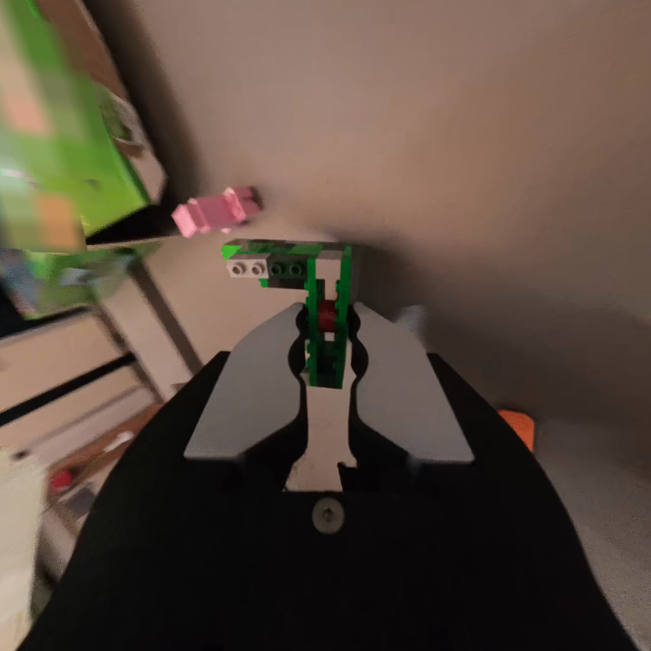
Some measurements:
**Tell me the distance between the camera and the grey table @ (458, 141). Reply in plain English.**
Measured from the camera, the grey table @ (458, 141) is 9.7 cm away.

**Estimate the distance that separates point (539, 423) and the grey table @ (458, 141). Reply in plain English.**
In the real scene, point (539, 423) and the grey table @ (458, 141) are separated by 12.3 cm, point to point.

**Tell me the distance between point (290, 337) and point (626, 477). Reply in plain English.**
Straight-line distance, point (290, 337) to point (626, 477): 14.9 cm.

**In this picture, how far from the camera is point (539, 423)? Reply in plain English.**
Point (539, 423) lies at roughly 12.3 cm from the camera.

**What distance separates point (45, 418) from the camera? Reply in plain English.**
Seen from the camera, point (45, 418) lies at a depth of 260.4 cm.

**Tell me the distance between the camera and point (619, 539). Reply in plain English.**
The distance between the lens and point (619, 539) is 12.4 cm.

**Which has the lower depth value, point (25, 547) or point (626, 477)? Reply in plain English.**
From the camera's viewpoint, the closer of point (25, 547) and point (626, 477) is point (626, 477).

**what depth is point (466, 161) at
Reply in plain English.**
Point (466, 161) appears at a camera distance of 9.8 cm.

